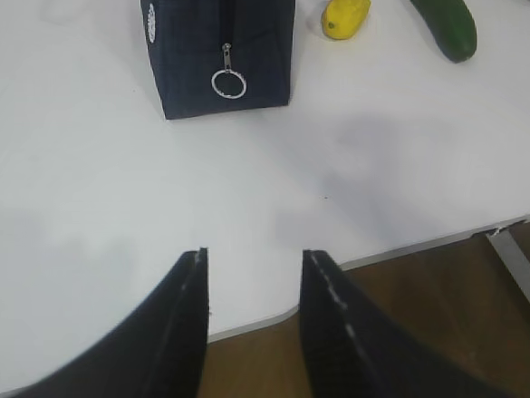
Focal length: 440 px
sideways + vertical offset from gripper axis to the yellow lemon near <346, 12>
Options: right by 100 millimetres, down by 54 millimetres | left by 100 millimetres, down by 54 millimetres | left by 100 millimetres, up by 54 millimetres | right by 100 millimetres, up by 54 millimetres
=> right by 100 millimetres, up by 54 millimetres
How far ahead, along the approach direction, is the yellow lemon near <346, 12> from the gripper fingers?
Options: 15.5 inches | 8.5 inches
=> 15.5 inches
